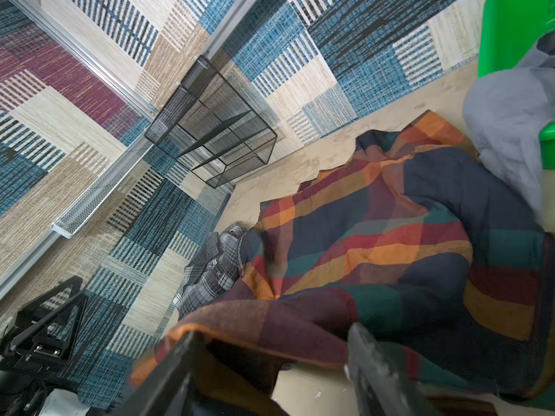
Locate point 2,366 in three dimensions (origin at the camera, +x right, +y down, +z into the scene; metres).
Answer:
(-0.334, 0.180, 0.282)

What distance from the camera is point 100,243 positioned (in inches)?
28.65

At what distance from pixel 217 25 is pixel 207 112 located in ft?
0.927

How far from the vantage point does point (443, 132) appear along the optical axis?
15.74 inches

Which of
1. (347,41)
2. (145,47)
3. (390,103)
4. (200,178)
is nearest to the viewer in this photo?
(347,41)

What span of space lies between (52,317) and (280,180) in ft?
1.949

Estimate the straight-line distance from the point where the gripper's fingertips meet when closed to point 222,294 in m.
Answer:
0.531

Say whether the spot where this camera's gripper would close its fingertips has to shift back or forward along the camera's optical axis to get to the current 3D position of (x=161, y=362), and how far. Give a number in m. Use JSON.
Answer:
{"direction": "back", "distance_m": 0.023}

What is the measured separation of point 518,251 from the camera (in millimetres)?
220

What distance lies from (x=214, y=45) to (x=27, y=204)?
2.109 ft

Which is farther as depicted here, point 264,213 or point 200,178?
point 200,178

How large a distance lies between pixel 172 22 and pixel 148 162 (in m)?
0.447

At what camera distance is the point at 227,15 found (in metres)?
0.524

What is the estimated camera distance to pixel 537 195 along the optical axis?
235 mm

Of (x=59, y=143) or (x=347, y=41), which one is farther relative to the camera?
(x=59, y=143)

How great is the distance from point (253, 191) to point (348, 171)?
44.6cm

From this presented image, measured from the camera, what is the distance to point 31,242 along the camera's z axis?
2.039ft

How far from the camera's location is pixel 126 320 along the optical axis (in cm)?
73.8

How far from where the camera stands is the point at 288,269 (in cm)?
48.0

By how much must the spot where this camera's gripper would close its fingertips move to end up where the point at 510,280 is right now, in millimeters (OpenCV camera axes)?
(214, 12, 120)

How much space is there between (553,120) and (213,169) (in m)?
0.962

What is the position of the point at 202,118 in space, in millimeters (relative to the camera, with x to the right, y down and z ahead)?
(-278, -310, 863)

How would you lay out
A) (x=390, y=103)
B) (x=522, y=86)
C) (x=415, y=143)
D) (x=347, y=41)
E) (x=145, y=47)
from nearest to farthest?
1. (x=522, y=86)
2. (x=415, y=143)
3. (x=347, y=41)
4. (x=390, y=103)
5. (x=145, y=47)

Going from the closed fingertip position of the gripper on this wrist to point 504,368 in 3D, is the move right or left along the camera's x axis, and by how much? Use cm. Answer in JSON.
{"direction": "right", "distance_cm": 18.1}

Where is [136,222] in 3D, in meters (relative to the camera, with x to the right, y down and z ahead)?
(-0.492, 0.048, 0.811)

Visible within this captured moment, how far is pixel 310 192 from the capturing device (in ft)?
1.816

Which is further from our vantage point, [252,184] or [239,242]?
[252,184]
